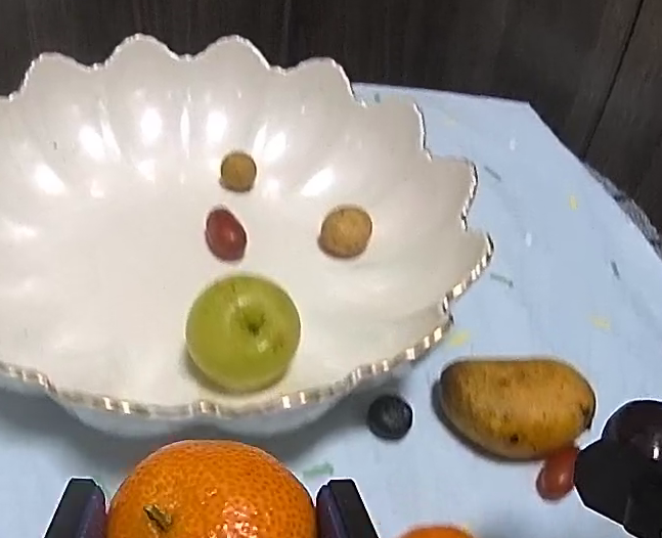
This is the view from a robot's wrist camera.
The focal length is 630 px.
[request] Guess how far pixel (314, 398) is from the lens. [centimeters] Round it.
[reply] ~20 cm
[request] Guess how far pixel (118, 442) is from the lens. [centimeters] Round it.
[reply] ~25 cm
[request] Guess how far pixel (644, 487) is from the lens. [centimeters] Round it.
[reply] ~13 cm
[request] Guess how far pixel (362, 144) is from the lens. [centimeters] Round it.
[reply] ~37 cm
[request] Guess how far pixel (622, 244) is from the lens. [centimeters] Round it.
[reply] ~41 cm
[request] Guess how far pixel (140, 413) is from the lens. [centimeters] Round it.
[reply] ~18 cm
